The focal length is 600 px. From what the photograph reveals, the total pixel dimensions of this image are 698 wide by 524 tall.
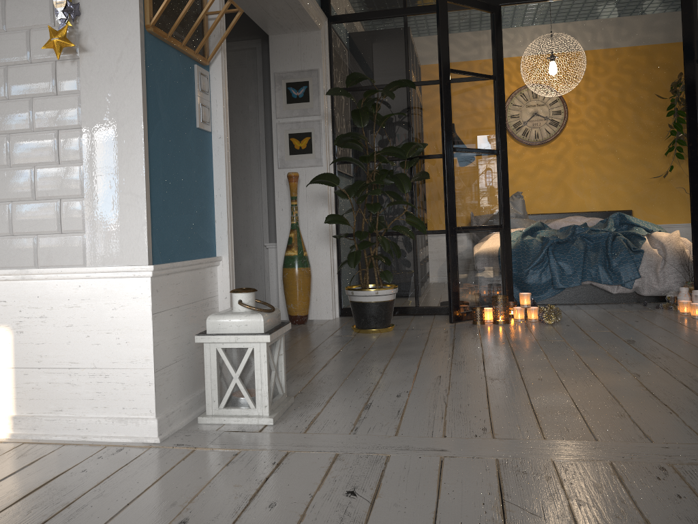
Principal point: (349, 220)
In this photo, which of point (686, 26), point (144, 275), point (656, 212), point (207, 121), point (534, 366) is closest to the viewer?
point (144, 275)

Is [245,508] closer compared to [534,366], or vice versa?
[245,508]

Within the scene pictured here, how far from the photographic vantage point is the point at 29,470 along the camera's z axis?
1834 mm

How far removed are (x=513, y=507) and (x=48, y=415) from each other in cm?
160

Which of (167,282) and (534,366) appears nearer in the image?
(167,282)

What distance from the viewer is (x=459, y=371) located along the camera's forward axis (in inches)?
112

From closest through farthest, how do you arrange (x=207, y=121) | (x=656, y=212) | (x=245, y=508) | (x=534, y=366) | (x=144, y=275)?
(x=245, y=508), (x=144, y=275), (x=207, y=121), (x=534, y=366), (x=656, y=212)

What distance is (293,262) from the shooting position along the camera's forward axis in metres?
4.37

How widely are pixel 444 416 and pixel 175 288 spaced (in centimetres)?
108

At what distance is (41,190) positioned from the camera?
2097 mm

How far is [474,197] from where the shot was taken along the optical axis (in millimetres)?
4319

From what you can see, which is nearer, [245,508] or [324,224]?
[245,508]

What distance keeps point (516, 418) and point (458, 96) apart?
2.66m

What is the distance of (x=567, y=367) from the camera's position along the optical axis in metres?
2.84

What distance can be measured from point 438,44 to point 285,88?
1239mm

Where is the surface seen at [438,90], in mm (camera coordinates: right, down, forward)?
(688, -999, 4629)

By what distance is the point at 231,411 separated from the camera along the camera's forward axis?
2.21m

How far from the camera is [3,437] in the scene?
2123mm

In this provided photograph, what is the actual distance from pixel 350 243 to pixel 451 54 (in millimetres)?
1611

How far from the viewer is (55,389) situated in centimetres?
211

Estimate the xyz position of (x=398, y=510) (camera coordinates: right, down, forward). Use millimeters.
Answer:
(121, 705, 1471)

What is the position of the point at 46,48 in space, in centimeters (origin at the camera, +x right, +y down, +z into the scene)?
(-102, -58, 204)

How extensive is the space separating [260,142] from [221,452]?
11.3ft
